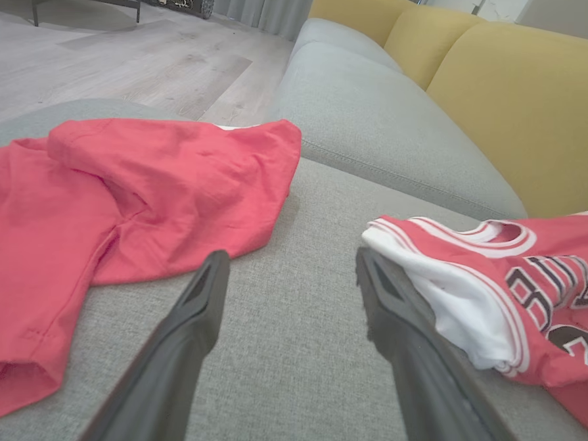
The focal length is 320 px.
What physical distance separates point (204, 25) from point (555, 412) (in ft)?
9.880

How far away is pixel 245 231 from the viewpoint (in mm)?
224

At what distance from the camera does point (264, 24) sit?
323.5 centimetres

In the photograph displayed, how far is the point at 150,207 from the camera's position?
0.193 m

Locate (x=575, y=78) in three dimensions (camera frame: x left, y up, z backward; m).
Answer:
(-0.621, 0.314, -0.697)

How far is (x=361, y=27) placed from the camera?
244.0 centimetres

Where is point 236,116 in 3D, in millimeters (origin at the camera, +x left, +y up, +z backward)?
(240, 436, -1362)

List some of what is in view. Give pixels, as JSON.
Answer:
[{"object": "jersey", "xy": [580, 236]}]

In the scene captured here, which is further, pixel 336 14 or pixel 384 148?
pixel 336 14

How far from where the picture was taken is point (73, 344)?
14.7cm

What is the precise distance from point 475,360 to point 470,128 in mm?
1005

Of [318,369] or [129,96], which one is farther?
[129,96]

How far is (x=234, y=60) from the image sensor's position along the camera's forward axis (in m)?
2.045

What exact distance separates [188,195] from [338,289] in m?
0.118

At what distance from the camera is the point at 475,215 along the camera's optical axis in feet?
1.931

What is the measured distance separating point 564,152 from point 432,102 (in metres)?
0.518

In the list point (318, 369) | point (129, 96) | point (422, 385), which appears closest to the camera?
point (422, 385)

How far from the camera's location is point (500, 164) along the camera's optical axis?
82.4 cm
